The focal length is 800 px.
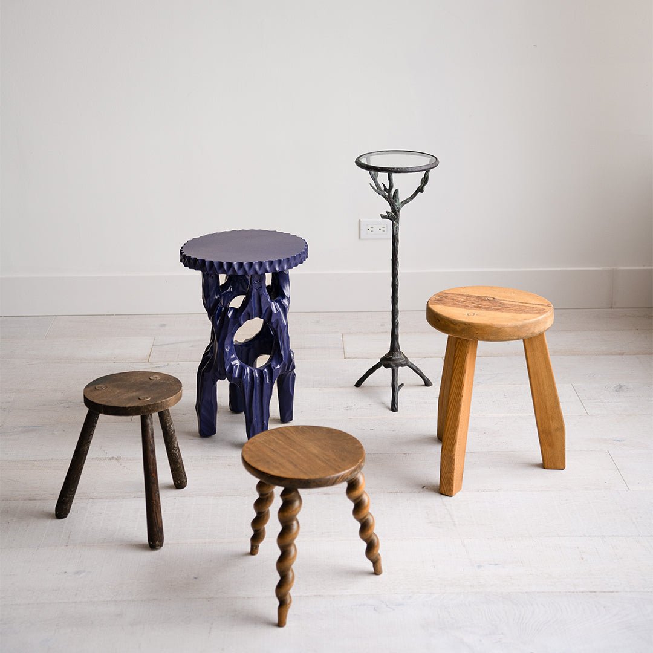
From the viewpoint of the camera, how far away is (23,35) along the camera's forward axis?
9.25 feet

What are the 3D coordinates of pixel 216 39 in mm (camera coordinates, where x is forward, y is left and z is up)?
(2840, 389, 1017)

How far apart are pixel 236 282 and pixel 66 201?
127 centimetres

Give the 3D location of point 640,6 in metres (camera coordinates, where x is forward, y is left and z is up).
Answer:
(2.83, -1.11, 1.13)

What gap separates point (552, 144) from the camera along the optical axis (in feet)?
9.80

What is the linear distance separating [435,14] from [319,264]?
995 mm

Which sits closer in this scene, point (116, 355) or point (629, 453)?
point (629, 453)

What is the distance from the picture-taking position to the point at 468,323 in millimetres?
1812

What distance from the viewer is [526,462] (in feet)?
6.73

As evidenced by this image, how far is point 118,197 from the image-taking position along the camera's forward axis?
302 centimetres

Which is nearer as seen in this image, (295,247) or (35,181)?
(295,247)

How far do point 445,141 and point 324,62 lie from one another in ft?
1.72

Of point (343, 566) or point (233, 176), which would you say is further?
point (233, 176)

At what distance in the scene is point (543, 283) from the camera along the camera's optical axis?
10.3 ft

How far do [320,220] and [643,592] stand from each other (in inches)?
73.2

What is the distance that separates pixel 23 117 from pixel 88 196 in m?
0.35

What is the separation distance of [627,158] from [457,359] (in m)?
1.57

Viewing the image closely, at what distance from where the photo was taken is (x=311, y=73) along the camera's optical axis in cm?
288

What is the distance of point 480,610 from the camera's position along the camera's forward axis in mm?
1542

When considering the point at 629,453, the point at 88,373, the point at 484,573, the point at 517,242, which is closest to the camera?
the point at 484,573

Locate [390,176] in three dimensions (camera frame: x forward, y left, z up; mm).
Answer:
(2260, -182, 422)

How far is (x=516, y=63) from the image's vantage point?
2887 millimetres

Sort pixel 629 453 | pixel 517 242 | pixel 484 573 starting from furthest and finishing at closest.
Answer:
pixel 517 242
pixel 629 453
pixel 484 573
